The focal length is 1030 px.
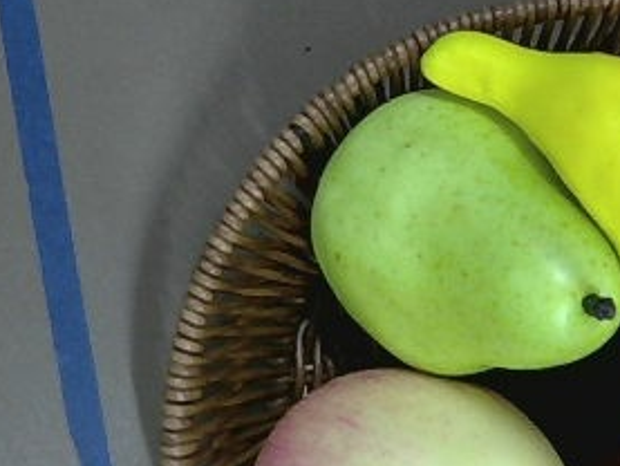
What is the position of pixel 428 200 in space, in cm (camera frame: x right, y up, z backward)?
(2.7, 0.8, -23.6)

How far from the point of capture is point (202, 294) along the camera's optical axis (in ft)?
0.84

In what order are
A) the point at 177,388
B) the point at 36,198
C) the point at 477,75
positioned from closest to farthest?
the point at 477,75
the point at 177,388
the point at 36,198

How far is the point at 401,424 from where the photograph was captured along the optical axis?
24.6 cm

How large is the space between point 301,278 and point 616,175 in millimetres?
101

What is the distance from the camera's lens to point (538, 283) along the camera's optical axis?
22.2 centimetres

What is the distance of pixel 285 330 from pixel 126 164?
0.06m

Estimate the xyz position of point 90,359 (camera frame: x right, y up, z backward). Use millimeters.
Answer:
(-62, -35, -295)

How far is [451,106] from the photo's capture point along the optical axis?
24.6 centimetres

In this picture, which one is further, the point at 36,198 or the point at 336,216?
the point at 36,198

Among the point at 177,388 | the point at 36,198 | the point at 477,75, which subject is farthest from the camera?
the point at 36,198

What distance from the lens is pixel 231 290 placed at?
0.27 m

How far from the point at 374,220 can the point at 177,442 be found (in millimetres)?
76

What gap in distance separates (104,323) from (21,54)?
0.08m

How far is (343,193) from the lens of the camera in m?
0.25

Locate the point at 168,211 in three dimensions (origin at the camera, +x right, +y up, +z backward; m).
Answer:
(-0.040, 0.006, -0.295)

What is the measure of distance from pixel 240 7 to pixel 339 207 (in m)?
0.08

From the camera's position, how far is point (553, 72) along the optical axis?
23.1cm

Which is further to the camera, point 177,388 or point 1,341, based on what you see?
point 1,341

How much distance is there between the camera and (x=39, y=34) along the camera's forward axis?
0.28 metres

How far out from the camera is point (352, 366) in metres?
0.30

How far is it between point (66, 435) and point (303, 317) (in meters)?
0.07
